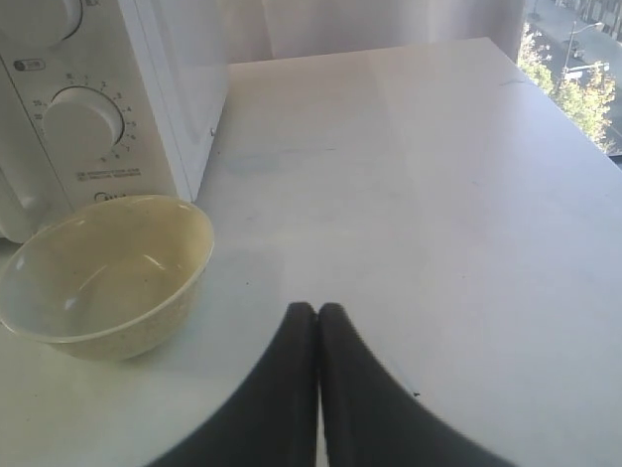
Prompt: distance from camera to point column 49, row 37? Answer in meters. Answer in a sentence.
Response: The camera sees point column 49, row 37 at a depth of 0.283 meters.

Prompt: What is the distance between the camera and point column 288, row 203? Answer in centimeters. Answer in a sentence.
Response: Point column 288, row 203 sits 43.8 centimeters from the camera.

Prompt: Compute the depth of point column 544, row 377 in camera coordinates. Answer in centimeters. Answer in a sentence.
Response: The z-distance from the camera to point column 544, row 377 is 28.6 centimeters.

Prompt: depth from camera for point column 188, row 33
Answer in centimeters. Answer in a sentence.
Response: Seen from the camera, point column 188, row 33 lies at a depth of 44.0 centimeters.

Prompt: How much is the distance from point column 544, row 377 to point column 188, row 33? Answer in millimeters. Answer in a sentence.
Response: From point column 544, row 377 to point column 188, row 33 it is 391 millimeters.

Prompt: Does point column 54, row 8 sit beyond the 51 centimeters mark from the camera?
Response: No

